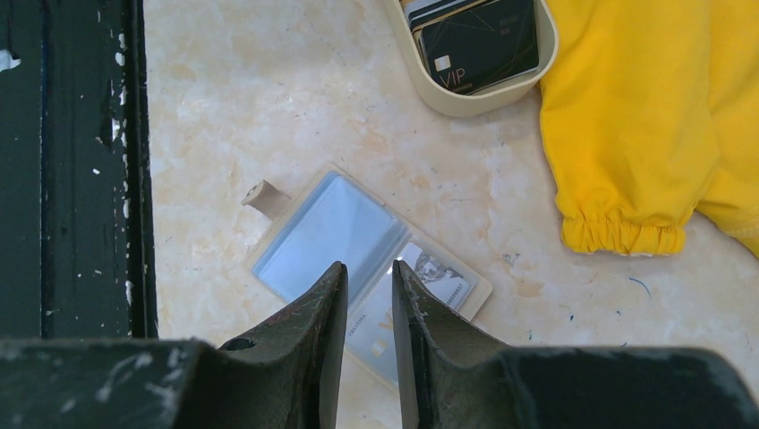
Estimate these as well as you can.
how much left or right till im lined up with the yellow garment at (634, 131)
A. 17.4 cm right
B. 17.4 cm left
A
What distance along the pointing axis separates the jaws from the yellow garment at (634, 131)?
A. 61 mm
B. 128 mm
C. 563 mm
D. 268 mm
B
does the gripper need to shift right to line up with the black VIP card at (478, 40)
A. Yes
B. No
A
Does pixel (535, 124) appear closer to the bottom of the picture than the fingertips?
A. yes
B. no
B
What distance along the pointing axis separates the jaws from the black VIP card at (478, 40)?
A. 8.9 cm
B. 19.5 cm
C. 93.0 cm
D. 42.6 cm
B
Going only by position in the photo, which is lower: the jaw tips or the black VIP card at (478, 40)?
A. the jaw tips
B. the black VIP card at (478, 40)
A
